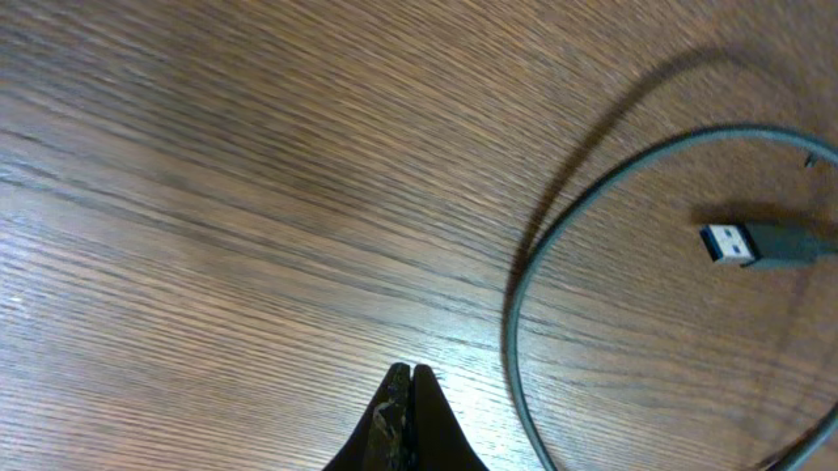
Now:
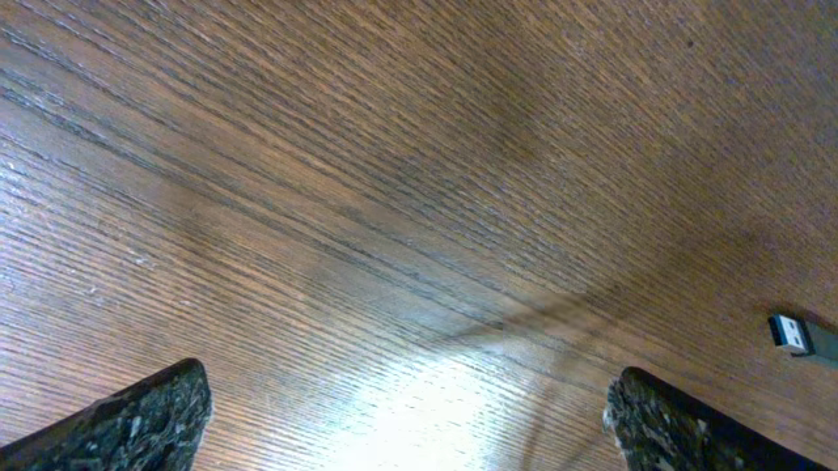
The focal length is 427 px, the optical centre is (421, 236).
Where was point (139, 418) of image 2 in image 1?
on the gripper
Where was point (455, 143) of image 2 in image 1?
[274, 87]
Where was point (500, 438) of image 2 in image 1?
hidden
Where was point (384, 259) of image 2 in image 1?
[228, 229]
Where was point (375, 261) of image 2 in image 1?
[218, 232]
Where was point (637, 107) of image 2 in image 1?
[486, 20]
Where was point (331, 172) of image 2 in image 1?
[139, 137]
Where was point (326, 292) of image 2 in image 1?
[172, 272]
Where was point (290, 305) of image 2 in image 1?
[135, 291]
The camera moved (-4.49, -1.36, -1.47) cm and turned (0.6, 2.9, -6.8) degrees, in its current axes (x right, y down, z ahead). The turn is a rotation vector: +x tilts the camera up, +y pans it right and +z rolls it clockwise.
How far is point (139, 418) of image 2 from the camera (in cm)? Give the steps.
In image 1: it moves with the camera, so can't triangulate
Depth by eye ≈ 7.1 cm
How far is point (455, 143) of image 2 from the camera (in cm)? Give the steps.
In image 1: (274, 87)
Lens distortion: small
Without the rotation = (274, 87) rotated by (-0.6, -2.9, 6.8) degrees = (269, 72)
Shift in x = 269 − 455 = -186 px
Pixels from centre = 269 − 421 = -152 px
Depth = (focal length × move right − pixels from centre × move ahead) / shift = (427 × (-4.49) − (-152) × (-1.47)) / (-186) = (-1917.23 − 223.44) / (-186) = -2140.67 / (-186) = 11.5 cm
